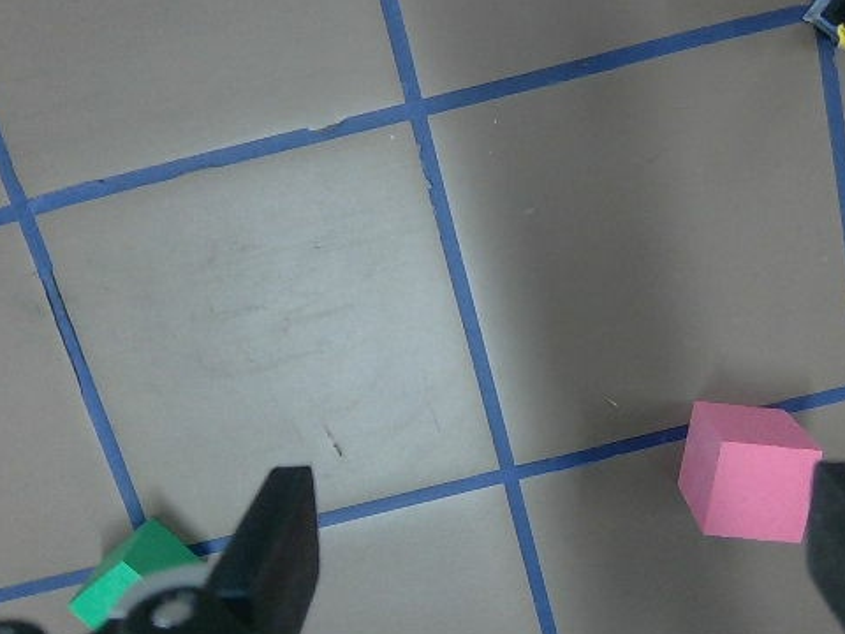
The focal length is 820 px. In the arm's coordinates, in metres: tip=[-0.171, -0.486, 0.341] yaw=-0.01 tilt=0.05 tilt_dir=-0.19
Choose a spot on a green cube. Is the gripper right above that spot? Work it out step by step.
Green cube: at (155, 550)
Spot straight below the gripper: (508, 218)
Gap right in the image ≈ -0.221 m
Gap up in the image ≈ -0.199 m
Image right, in the arm's axes = (cos(yaw), sin(yaw)) = (cos(-0.01), sin(-0.01)) = (1.000, -0.010)
Image up, in the arm's axes = (-sin(yaw), cos(yaw)) = (0.010, 1.000)
Move = gap right × image right + gap up × image up = -0.221 × (1.000, -0.010) + (-0.199) × (0.010, 1.000) = (-0.223, -0.197) m
Goal = tip + move = (-0.171, -0.486) + (-0.223, -0.197) = (-0.394, -0.683) m
Length of the move = √((-0.223)² + (-0.197)²) = 0.298 m
Lined up (within 0.02 m)? 0.298 ≥ 0.02, so no
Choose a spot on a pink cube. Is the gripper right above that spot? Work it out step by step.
Pink cube: at (749, 462)
Spot straight below the gripper: (508, 218)
Gap right in the image ≈ 0.133 m
Gap up in the image ≈ -0.135 m
Image right, in the arm's axes = (cos(yaw), sin(yaw)) = (cos(-0.01), sin(-0.01)) = (1.000, -0.010)
Image up, in the arm's axes = (-sin(yaw), cos(yaw)) = (0.010, 1.000)
Move = gap right × image right + gap up × image up = 0.133 × (1.000, -0.010) + (-0.135) × (0.010, 1.000) = (0.132, -0.136) m
Goal = tip + move = (-0.171, -0.486) + (0.132, -0.136) = (-0.039, -0.622) m
Length of the move = √(0.132² + (-0.136)²) = 0.190 m
Lined up (within 0.02 m)? 0.190 ≥ 0.02, so no
